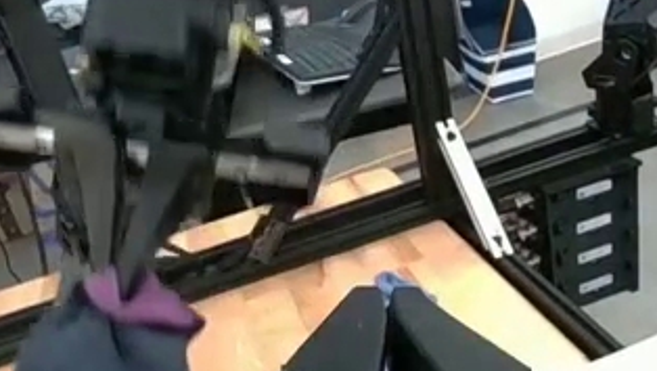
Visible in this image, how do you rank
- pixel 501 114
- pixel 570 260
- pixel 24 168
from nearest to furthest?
pixel 24 168
pixel 570 260
pixel 501 114

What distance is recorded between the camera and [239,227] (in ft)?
2.743

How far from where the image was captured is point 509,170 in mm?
792

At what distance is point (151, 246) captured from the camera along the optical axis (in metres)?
0.301

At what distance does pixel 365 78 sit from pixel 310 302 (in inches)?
9.15

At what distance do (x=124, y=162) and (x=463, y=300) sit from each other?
0.399 m

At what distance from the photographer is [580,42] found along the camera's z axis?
3.628 m

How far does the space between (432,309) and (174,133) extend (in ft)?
0.791

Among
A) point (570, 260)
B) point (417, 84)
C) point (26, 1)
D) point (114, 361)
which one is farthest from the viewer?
point (570, 260)

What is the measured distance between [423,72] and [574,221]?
0.270 m

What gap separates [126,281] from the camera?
0.943ft

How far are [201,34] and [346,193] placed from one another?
1.897 feet

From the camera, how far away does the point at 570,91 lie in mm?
3281

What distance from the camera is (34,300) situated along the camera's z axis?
0.776m

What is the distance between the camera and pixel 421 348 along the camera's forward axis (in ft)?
0.263

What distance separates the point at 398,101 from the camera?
94.0 cm

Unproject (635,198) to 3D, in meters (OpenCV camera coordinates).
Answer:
(0.362, 0.016, 0.814)

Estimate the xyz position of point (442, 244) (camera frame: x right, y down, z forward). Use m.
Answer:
(0.119, 0.062, 0.717)

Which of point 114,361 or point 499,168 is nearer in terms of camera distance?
point 114,361

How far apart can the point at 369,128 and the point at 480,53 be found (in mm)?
2548

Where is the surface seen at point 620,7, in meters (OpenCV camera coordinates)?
(0.310, -0.188, 0.734)

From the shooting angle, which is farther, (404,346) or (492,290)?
(492,290)
